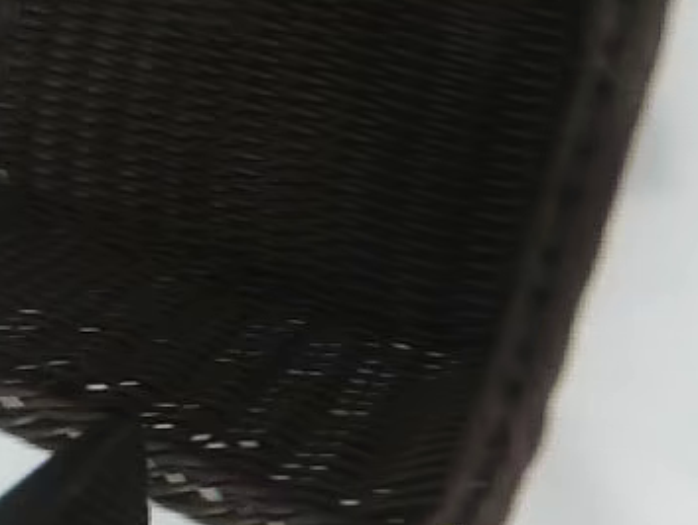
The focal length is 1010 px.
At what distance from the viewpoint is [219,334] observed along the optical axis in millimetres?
311

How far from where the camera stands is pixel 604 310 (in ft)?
0.995

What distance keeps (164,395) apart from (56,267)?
0.090 metres

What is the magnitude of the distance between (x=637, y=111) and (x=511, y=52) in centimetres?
11.4

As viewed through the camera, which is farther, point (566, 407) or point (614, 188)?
point (566, 407)

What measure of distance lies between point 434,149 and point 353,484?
125mm

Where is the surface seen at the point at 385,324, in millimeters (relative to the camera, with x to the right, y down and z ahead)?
(12, 21, 334)

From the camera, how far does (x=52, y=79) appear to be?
0.386 metres

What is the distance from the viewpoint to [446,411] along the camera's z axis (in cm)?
27.7

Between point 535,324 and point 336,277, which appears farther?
point 336,277

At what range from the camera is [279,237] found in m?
0.350

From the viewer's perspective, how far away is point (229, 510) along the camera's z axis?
242 millimetres

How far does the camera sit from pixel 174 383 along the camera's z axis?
280 millimetres

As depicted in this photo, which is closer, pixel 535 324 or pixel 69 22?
pixel 535 324

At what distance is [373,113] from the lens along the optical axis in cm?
33.7

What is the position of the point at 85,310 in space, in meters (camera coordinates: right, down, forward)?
(-0.079, 0.015, 0.314)

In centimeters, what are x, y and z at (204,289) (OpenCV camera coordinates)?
(-4.8, 0.9, 34.3)

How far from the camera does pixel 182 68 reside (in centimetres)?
36.5

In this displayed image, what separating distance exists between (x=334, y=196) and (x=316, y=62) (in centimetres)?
4.6

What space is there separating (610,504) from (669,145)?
110 mm
